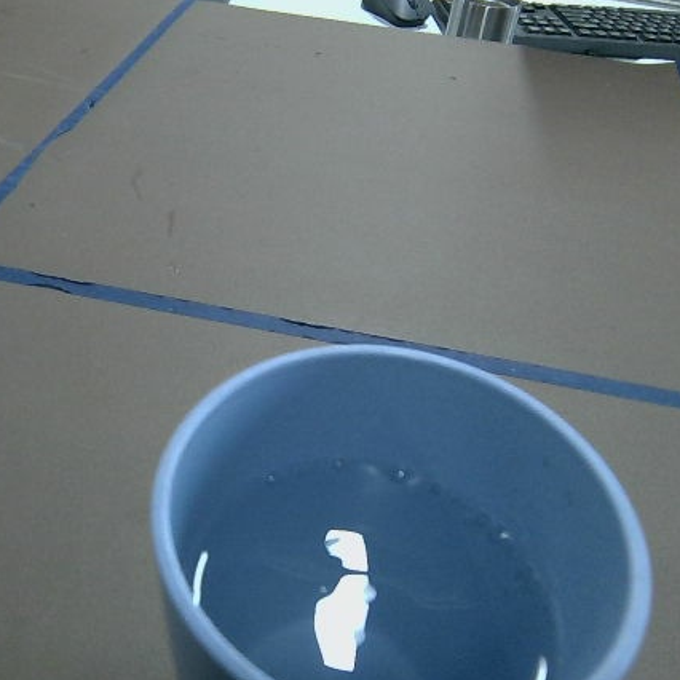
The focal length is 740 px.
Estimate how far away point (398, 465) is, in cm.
16.5
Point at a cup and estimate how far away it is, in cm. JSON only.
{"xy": [401, 559], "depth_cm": 17.8}
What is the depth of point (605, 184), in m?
0.433
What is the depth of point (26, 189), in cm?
38.7
